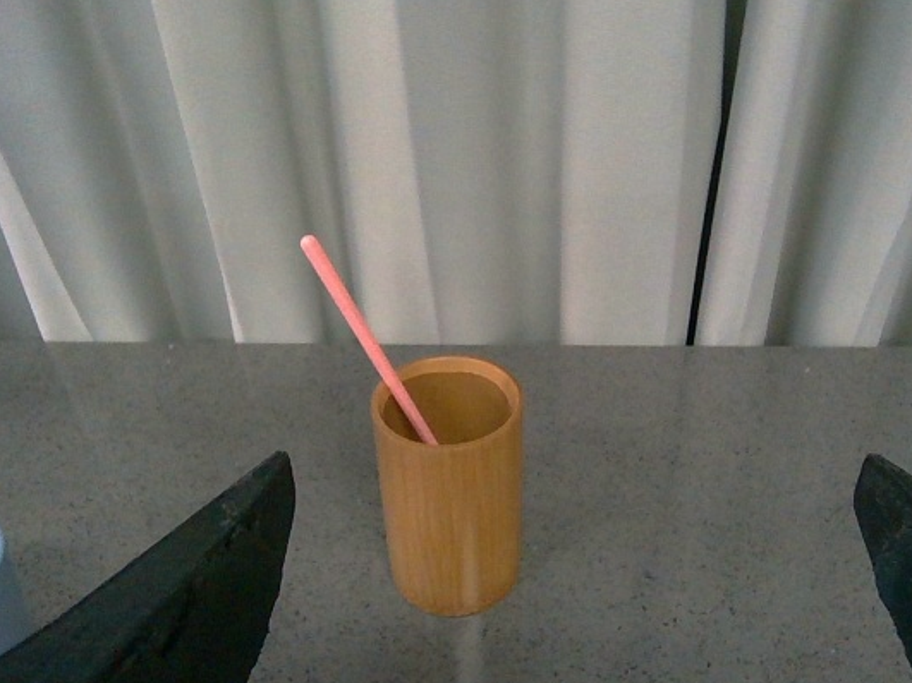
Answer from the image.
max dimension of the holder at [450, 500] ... 146 mm
